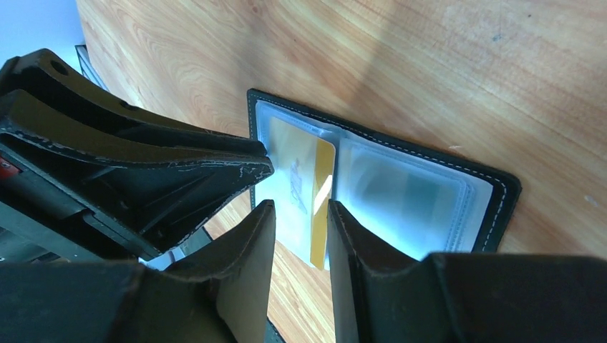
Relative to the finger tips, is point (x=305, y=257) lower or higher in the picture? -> lower
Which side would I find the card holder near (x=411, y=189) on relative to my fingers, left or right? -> right
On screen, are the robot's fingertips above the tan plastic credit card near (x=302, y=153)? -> no
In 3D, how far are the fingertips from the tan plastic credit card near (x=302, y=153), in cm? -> approximately 3.5 cm
